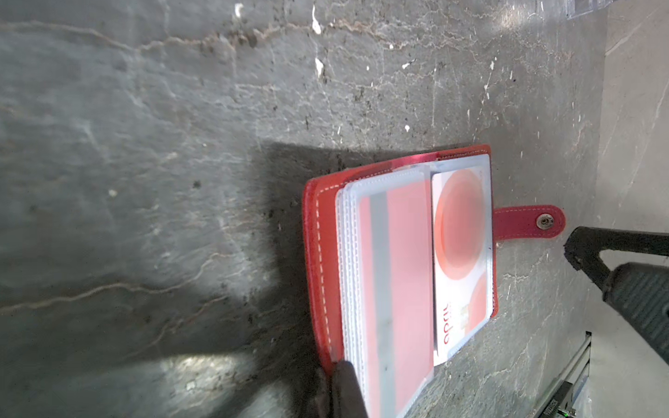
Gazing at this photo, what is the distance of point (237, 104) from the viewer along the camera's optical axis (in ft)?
0.287

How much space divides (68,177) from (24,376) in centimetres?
3.7

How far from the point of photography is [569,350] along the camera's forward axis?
449 millimetres

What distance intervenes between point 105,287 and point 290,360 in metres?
0.060

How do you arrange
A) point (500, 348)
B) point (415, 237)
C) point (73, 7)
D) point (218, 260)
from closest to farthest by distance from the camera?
1. point (73, 7)
2. point (218, 260)
3. point (415, 237)
4. point (500, 348)

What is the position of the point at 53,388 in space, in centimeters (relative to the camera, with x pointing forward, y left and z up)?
(6.4, 5.8, -3.5)

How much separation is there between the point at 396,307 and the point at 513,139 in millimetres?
196

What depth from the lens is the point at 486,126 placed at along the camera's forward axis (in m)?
0.207

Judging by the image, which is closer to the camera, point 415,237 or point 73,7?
point 73,7

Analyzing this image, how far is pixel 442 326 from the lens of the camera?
0.143 meters

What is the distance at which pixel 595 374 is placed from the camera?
0.582m

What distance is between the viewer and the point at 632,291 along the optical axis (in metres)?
0.114

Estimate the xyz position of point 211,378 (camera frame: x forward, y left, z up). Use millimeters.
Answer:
(86, 34, -44)

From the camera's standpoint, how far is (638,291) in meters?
0.113

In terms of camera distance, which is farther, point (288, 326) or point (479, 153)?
point (479, 153)

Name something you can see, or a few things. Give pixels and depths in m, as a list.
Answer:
- white credit card [461, 243]: 0.153 m

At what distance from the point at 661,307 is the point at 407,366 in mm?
92

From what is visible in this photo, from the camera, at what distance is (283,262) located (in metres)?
0.101
